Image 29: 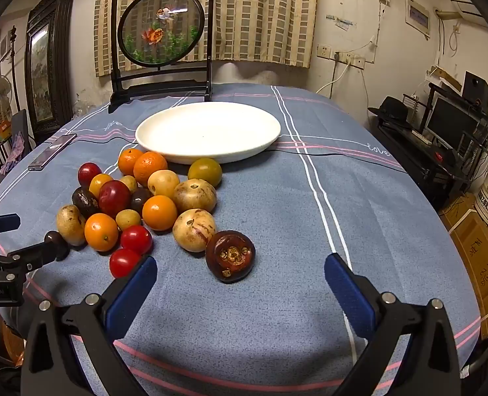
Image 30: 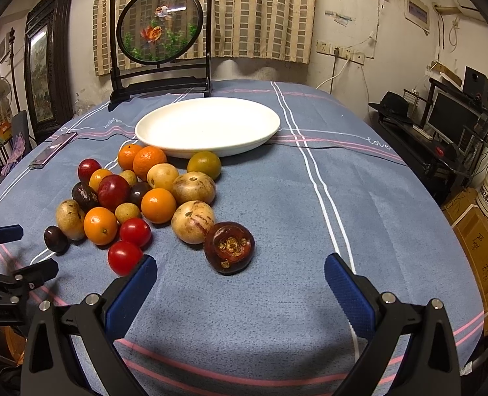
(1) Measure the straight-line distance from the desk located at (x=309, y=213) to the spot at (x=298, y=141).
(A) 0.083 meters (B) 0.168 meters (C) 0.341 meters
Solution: B
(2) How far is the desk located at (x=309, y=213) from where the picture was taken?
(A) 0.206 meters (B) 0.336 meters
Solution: A
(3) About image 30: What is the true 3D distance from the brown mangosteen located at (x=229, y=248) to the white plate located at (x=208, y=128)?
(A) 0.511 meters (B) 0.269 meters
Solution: B
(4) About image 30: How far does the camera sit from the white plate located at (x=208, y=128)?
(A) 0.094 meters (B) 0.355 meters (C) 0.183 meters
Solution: B
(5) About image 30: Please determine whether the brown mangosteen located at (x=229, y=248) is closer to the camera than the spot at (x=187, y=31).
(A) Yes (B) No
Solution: A
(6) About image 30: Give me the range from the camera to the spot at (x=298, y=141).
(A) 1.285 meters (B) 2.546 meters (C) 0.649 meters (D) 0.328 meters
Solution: D
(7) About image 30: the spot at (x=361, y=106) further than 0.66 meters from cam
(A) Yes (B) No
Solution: A
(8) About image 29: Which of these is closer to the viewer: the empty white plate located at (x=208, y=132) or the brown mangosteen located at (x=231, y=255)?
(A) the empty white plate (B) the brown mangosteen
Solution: B
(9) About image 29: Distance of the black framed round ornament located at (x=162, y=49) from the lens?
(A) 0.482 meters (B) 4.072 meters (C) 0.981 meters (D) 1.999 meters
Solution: A
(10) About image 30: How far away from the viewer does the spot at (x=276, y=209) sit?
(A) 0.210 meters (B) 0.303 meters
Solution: A
